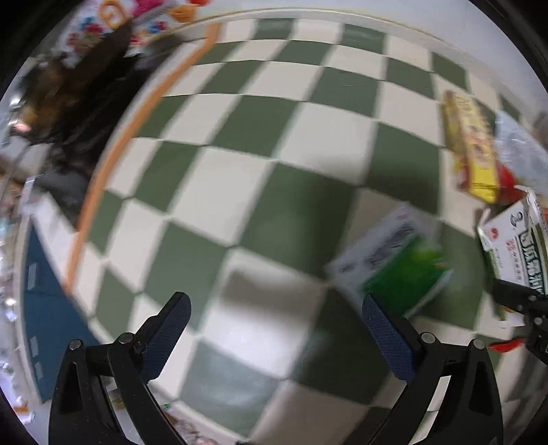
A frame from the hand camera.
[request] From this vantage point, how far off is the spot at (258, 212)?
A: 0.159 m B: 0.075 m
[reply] A
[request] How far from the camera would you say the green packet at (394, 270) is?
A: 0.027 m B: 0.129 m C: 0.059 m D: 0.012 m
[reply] B
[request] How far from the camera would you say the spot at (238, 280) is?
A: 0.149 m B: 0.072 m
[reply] A
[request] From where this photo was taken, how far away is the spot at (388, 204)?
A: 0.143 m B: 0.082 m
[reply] A
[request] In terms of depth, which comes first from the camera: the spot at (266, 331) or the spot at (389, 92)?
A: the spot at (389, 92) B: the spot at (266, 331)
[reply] B
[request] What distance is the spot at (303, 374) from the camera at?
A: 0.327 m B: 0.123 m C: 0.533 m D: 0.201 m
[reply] B
